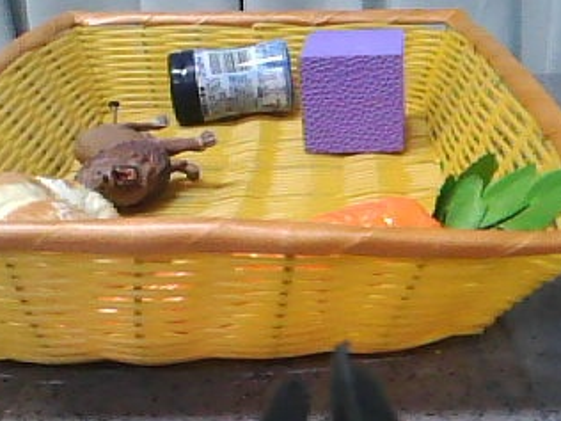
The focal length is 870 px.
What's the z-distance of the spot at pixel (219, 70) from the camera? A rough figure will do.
56 cm
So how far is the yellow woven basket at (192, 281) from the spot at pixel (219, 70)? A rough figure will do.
32 cm
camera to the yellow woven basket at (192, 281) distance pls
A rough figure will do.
27 cm
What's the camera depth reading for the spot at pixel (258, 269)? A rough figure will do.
26 cm
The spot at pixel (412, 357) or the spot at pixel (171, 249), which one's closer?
The spot at pixel (171, 249)
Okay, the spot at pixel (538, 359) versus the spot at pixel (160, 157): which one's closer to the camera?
The spot at pixel (538, 359)
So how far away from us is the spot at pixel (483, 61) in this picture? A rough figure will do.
49 cm
